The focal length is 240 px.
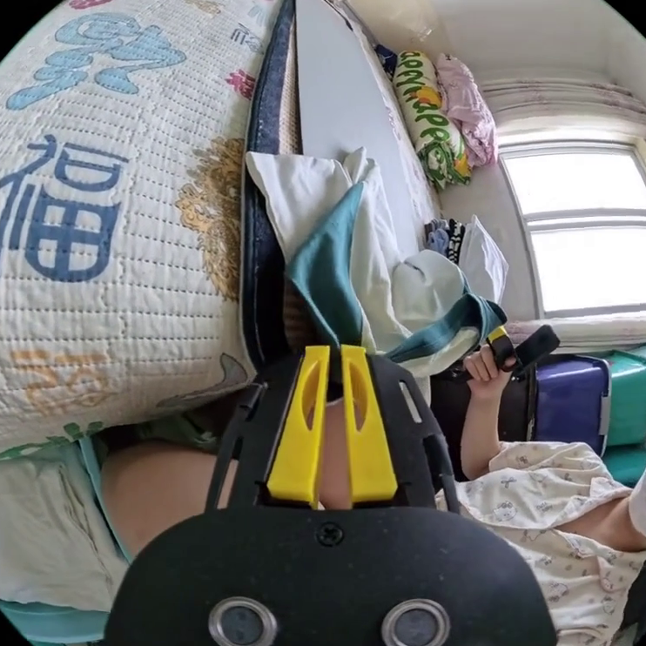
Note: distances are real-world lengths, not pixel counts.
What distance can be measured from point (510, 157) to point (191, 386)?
352.1 centimetres

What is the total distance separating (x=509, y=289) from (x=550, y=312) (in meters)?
0.630

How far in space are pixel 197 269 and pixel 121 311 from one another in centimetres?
7.6

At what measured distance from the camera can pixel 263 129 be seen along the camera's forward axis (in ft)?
0.895

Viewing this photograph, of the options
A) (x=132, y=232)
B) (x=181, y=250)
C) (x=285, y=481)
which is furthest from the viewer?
(x=181, y=250)

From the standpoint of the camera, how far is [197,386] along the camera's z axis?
241 mm

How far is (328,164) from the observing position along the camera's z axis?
1.231ft

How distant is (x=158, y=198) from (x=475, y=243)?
1.161m

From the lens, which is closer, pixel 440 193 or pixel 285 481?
pixel 285 481

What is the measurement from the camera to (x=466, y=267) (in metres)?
0.950

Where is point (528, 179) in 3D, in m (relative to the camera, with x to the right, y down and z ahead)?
(2.279, -1.691, 1.889)

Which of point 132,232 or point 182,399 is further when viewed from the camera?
point 182,399

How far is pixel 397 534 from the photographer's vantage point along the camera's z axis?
1.62 inches

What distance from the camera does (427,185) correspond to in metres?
1.834

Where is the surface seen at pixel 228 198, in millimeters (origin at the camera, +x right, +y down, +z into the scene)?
(-105, -139, 244)

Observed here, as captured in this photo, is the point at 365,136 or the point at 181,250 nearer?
the point at 181,250

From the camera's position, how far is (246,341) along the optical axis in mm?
239

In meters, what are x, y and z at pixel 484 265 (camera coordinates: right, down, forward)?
(0.716, -0.273, 0.938)

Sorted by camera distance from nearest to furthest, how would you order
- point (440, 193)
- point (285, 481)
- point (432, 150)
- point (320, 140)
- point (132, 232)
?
1. point (285, 481)
2. point (132, 232)
3. point (320, 140)
4. point (432, 150)
5. point (440, 193)

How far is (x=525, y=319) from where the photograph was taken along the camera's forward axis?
168.6 cm

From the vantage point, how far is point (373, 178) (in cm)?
53.0

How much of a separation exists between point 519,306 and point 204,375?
2371 mm

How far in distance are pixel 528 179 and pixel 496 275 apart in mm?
2218
